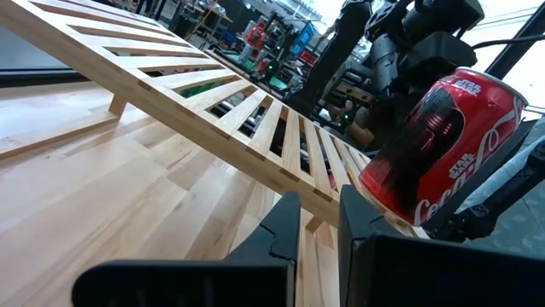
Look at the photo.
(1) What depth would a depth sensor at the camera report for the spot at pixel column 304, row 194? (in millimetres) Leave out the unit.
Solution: 193
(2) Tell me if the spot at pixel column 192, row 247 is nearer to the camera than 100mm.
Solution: no
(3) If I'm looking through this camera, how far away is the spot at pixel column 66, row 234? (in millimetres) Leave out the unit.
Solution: 247
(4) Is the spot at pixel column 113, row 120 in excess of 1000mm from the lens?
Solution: no
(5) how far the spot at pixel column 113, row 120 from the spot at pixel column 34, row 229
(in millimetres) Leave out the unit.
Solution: 252
